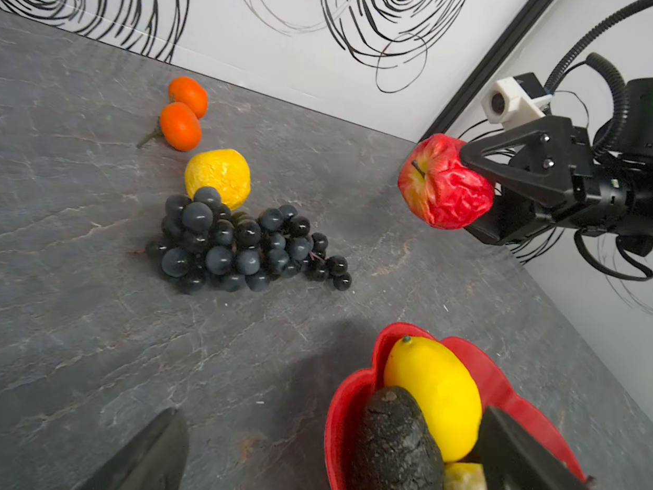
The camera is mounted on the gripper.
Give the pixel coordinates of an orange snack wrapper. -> No orange snack wrapper in this image
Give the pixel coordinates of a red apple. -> (440, 183)
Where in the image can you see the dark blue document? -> No dark blue document visible
